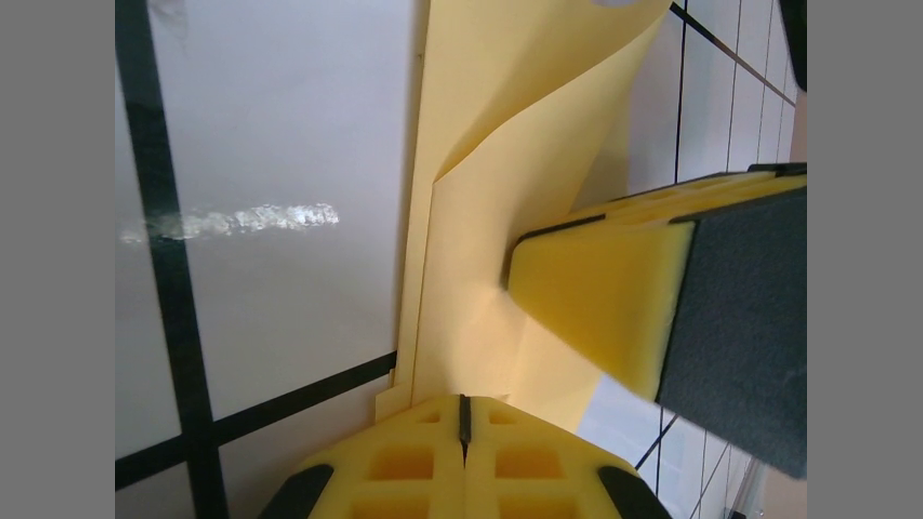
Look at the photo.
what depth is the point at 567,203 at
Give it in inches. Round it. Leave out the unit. 5
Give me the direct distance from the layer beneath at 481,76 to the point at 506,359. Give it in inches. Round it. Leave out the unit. 3
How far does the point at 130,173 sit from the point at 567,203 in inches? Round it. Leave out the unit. 4
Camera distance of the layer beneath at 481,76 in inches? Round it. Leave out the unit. 4
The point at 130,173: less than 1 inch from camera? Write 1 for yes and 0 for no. 0
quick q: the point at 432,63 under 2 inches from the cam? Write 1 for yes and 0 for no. 0
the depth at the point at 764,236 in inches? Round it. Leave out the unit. 3
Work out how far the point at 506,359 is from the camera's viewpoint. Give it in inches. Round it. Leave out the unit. 4
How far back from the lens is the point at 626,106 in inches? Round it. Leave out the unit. 6
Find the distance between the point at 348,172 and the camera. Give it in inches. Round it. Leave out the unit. 3
